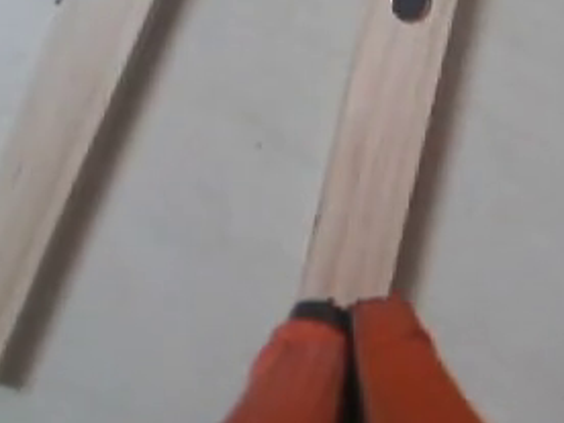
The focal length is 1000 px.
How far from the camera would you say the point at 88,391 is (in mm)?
207

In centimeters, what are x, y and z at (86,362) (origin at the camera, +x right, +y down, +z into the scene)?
(-3.8, 2.9, 20.6)

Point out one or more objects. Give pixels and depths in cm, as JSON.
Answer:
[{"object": "plain stick", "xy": [62, 129], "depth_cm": 19.9}]

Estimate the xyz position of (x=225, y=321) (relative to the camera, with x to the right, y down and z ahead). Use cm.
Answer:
(-1.1, 2.1, 19.9)

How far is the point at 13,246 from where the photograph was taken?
0.667 ft

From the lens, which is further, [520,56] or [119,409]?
[119,409]

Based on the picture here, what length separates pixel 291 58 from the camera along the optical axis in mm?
189

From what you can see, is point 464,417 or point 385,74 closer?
point 464,417

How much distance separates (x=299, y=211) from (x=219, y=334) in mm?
29

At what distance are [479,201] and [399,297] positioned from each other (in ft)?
0.08

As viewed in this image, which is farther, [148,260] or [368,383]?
[148,260]

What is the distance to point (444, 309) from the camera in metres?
0.19

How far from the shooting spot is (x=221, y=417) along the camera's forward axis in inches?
7.97

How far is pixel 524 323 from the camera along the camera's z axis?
18.8 cm

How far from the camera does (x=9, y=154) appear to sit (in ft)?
0.66

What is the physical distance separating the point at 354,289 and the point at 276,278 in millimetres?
16

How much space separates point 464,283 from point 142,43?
0.08 m

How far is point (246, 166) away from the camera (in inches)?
7.65
